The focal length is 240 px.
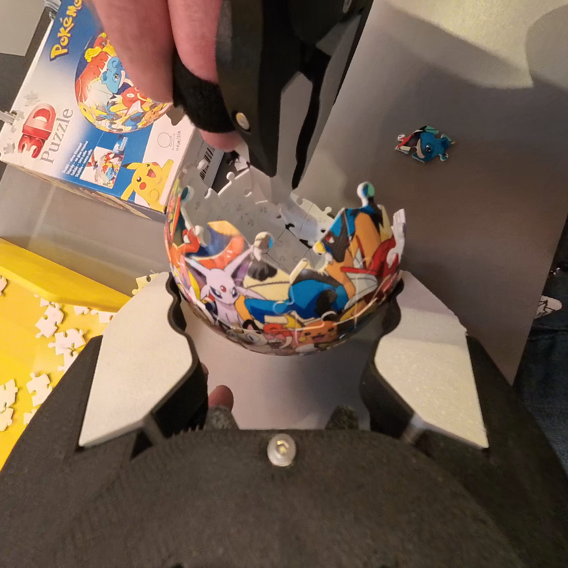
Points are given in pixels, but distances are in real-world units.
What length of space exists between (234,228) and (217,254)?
1.1 cm

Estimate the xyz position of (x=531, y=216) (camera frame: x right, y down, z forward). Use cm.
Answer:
(18.0, -4.9, 17.4)

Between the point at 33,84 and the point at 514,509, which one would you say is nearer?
the point at 514,509

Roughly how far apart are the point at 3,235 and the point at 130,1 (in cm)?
37.5

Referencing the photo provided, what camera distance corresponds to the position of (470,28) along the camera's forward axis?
7.74 inches

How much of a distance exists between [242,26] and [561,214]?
235mm

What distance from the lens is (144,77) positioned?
8.5 centimetres

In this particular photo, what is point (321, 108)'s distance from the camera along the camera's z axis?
121 millimetres

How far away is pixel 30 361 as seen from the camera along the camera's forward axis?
10.15 inches

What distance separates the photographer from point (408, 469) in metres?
0.05

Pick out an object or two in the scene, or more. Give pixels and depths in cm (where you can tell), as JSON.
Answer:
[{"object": "puzzle box", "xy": [92, 123], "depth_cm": 21.0}, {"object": "grey table", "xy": [430, 230], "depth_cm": 18.8}, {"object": "yellow tray", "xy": [46, 276]}]

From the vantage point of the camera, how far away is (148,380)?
6.6 centimetres

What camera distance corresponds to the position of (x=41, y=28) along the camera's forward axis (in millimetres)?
319

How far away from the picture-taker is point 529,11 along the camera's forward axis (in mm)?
188

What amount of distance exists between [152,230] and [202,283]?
0.652 ft

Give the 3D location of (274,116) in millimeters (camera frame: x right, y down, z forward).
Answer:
(-3, -60, 86)

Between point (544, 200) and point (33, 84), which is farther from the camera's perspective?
point (33, 84)

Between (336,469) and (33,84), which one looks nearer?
(336,469)
